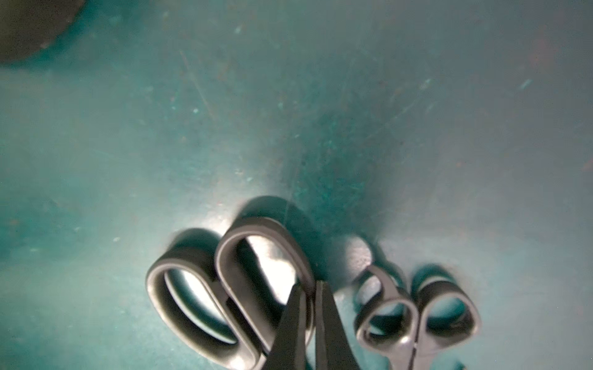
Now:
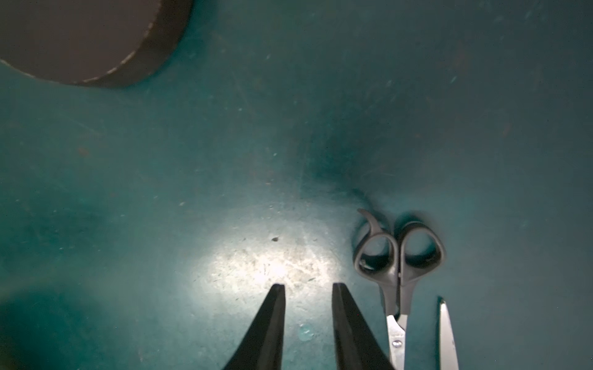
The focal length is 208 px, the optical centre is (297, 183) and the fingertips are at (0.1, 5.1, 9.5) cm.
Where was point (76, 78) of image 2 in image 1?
out of view
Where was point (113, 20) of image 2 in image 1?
out of view
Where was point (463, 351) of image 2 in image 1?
out of view
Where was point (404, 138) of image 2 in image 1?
[440, 165]
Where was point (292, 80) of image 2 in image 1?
[277, 68]
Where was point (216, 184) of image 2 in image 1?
[164, 216]
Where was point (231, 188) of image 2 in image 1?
[186, 222]
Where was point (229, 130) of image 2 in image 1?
[181, 141]
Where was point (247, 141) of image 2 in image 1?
[207, 158]
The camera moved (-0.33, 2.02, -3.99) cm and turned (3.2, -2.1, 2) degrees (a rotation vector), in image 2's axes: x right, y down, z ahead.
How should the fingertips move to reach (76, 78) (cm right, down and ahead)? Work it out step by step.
Match in image 1: out of view, so can't triangulate
Estimated depth ≈ 10.5 cm
Right of the camera ≈ -11.2 cm
Down from the camera ≈ -5.0 cm
From the fingertips = (right, down, depth) - fingertips = (-11.2, -5.0, 10.5) - (0.1, 5.1, 9.5) = (-11.3, -10.1, 1.0) cm
Would the fingertips close on that exact spot? no
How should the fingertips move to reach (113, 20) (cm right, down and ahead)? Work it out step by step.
Match in image 1: out of view, so can't triangulate
Estimated depth ≈ 10.0 cm
Right of the camera ≈ -8.9 cm
Down from the camera ≈ -7.3 cm
From the fingertips = (right, down, depth) - fingertips = (-8.9, -7.3, 10.0) - (0.1, 5.1, 9.5) = (-9.0, -12.4, 0.5) cm
Would the fingertips close on that exact spot? no
